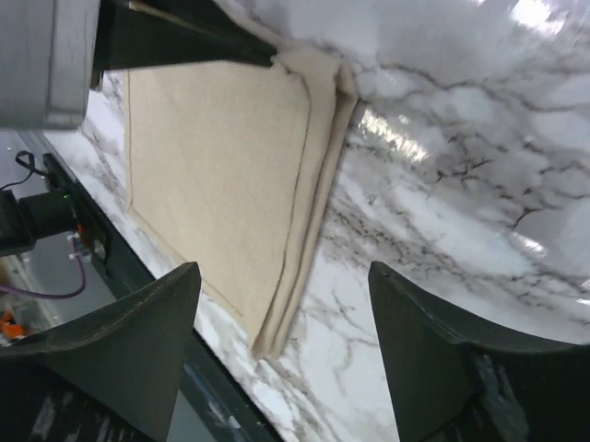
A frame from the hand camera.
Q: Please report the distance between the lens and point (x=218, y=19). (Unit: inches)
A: 6.5 inches
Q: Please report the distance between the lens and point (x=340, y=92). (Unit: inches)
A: 7.9 inches
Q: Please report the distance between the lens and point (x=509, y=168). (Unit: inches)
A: 6.3 inches
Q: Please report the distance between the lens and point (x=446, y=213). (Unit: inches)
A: 7.3 inches
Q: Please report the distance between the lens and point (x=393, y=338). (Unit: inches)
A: 4.5 inches
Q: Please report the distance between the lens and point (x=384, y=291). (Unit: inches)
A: 4.9 inches
